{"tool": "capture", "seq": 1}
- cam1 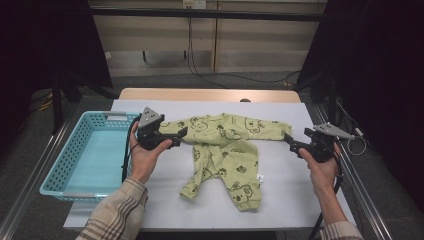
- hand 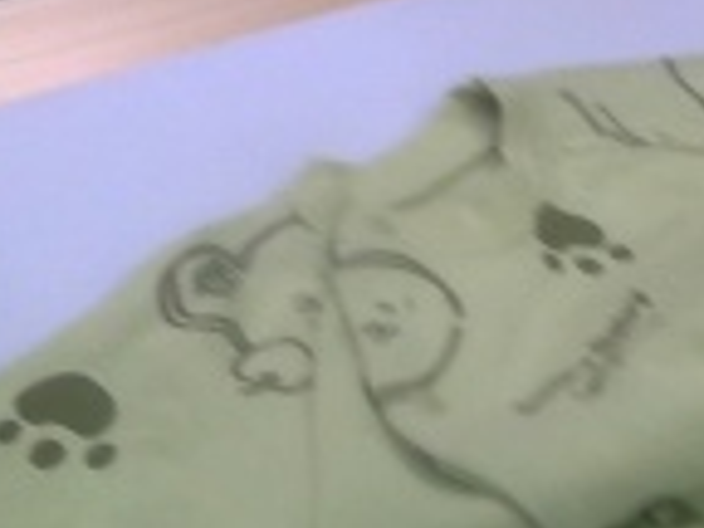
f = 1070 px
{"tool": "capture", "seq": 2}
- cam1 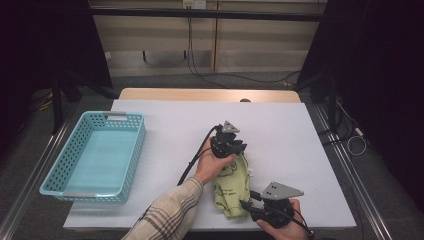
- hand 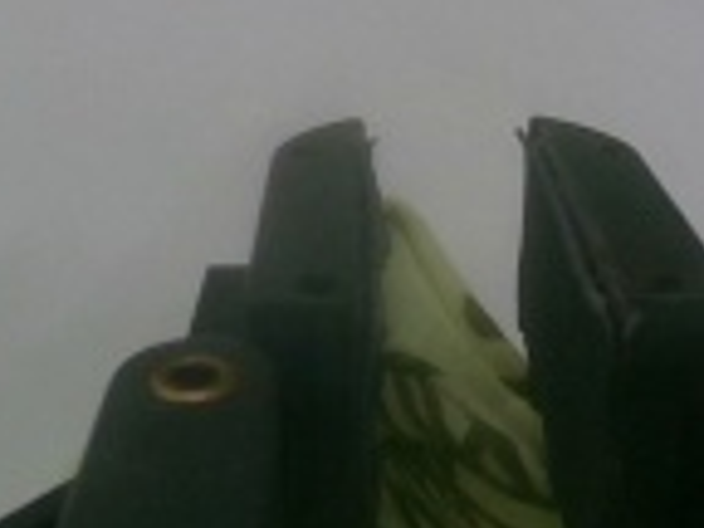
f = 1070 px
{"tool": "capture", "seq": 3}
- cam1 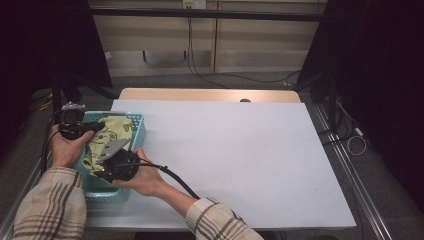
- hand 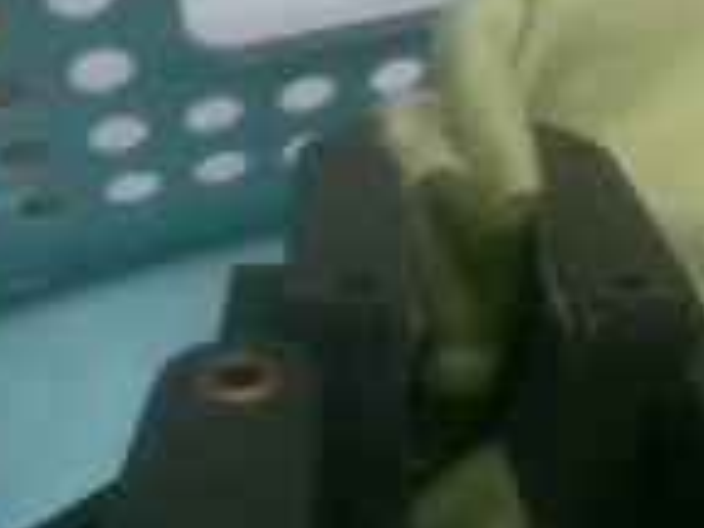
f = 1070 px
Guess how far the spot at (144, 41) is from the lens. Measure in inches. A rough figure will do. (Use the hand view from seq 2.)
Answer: 7 inches
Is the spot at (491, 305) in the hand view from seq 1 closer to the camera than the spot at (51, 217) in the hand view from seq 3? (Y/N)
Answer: N
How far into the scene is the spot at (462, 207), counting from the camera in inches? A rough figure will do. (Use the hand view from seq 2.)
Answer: 7 inches
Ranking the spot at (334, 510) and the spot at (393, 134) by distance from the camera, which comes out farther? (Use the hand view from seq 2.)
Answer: the spot at (393, 134)
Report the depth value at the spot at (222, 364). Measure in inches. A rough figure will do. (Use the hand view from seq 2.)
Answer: 3 inches
